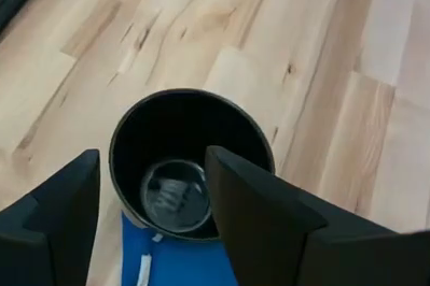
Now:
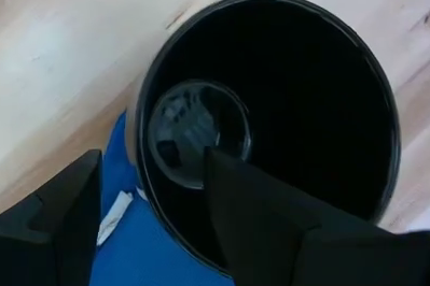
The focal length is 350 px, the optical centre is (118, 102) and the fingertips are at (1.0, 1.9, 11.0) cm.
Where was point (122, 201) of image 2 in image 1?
[146, 262]
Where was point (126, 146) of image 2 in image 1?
[132, 222]
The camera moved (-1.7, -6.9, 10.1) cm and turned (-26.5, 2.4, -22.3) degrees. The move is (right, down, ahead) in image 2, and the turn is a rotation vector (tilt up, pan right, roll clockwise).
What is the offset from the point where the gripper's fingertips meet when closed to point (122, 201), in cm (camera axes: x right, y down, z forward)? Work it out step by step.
In image 1: (146, 262)
Lens distortion: small
Without the rotation = (146, 262) rotated by (26.5, -2.4, 22.3) degrees = (102, 90)
Disparity in y = 90 - 201 = -111 px
Pixels from centre = 90 - 102 = -12 px
Depth = (focal length · move down - pixels from centre · move ahead) / disparity = (350 · (-6.9) - (-12) · 10.1) / (-111) = (-2415 - (-121.2)) / (-111) = -2293.8 / (-111) = 20.7 cm
Right of the camera = (x - centre x) · depth / focal length = (122 - 118) · 20.7 / 350 = 0.2 cm
Down from the camera = (y - centre y) · depth / focal length = (201 - 102) · 20.7 / 350 = 5.9 cm
From the fingertips = (right, down, depth) - fingertips = (0.2, 5.9, 20.7) - (1.0, 1.9, 11.0) = (-0.8, 4.0, 9.7) cm
Between the fingers? no
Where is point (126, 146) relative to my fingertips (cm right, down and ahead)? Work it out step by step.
In image 1: (132, 222)
Lens distortion: small
Without the rotation = (132, 222) rotated by (26.5, -2.4, 22.3) degrees = (103, 53)
Disparity in y = 53 - 146 = -93 px
Pixels from centre = 53 - 102 = -49 px
Depth = (focal length · move down - pixels from centre · move ahead) / disparity = (350 · (-6.9) - (-49) · 10.1) / (-93) = (-2415 - (-494.9)) / (-93) = -1920.1 / (-93) = 20.6 cm
Right of the camera = (x - centre x) · depth / focal length = (126 - 118) · 20.6 / 350 = 0.5 cm
Down from the camera = (y - centre y) · depth / focal length = (146 - 102) · 20.6 / 350 = 2.6 cm
From the fingertips = (right, down, depth) - fingertips = (0.5, 2.6, 20.6) - (1.0, 1.9, 11.0) = (-0.5, 0.7, 9.6) cm
Between the fingers? no
